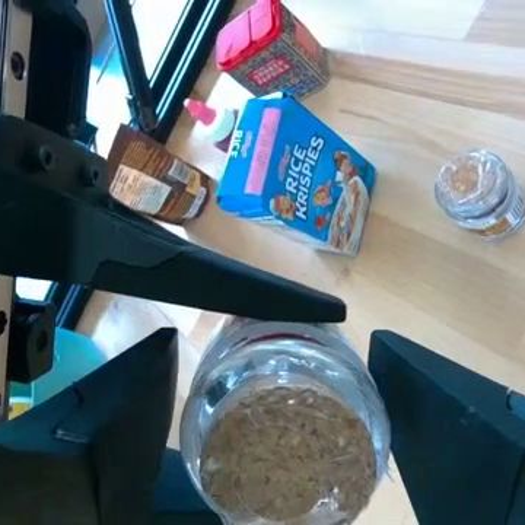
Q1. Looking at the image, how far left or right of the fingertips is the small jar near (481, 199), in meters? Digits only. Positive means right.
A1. 0.130

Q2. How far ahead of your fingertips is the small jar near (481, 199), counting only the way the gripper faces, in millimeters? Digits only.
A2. 163

